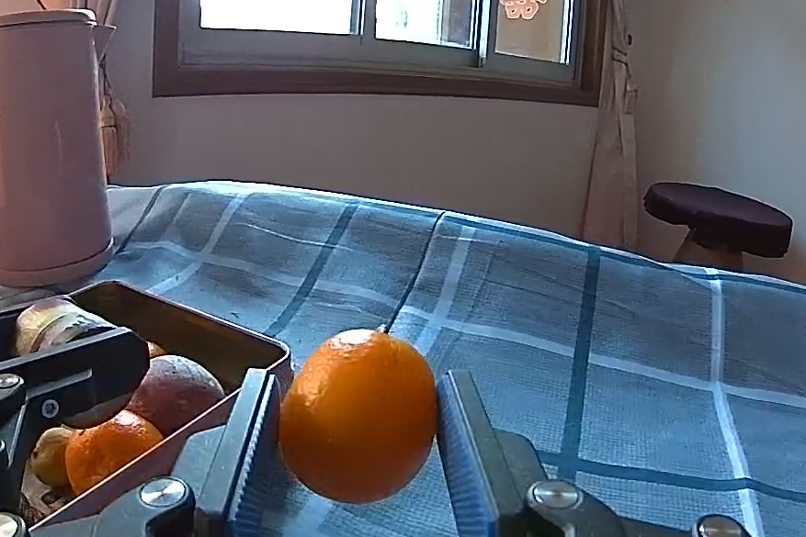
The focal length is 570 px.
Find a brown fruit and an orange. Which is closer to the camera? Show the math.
Brown fruit: pixel (175, 392), depth ~ 23.4 cm
Orange: pixel (358, 412), depth ~ 11.0 cm
Depths: 11.0 < 23.4
Answer: orange
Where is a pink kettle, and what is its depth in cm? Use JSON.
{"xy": [32, 201], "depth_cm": 41.5}
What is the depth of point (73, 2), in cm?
92.0
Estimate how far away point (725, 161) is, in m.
2.05
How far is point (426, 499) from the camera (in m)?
0.24
